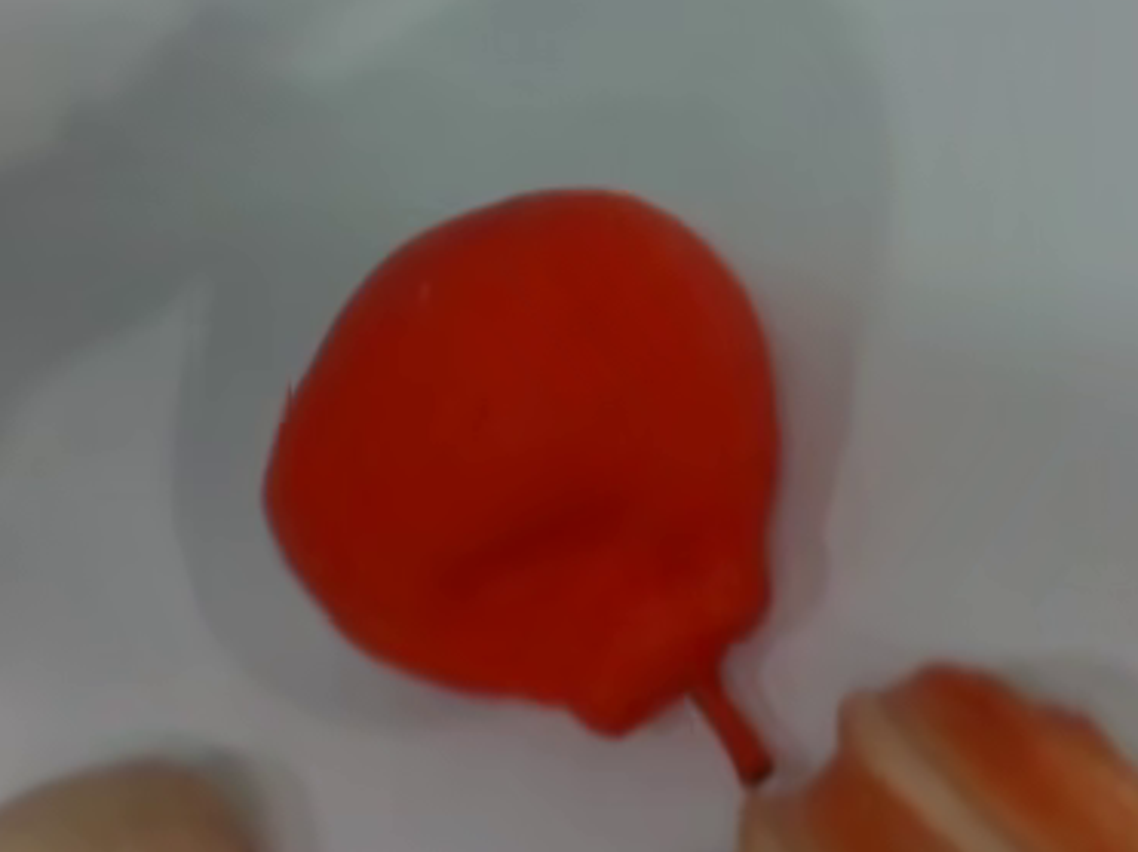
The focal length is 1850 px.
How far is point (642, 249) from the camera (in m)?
0.299
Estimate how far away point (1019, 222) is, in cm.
32.2
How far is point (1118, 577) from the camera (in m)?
0.282
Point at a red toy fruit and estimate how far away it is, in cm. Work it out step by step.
Location: (522, 470)
Edges: (495, 694), (649, 206)
Size in the image = sqrt((649 - 495)^2 + (694 - 206)^2) = 512 px
True size: about 8.2 cm
Depth = focal length * true size / size in the image = 1850 * 8.2 / 512 = 29.6 cm
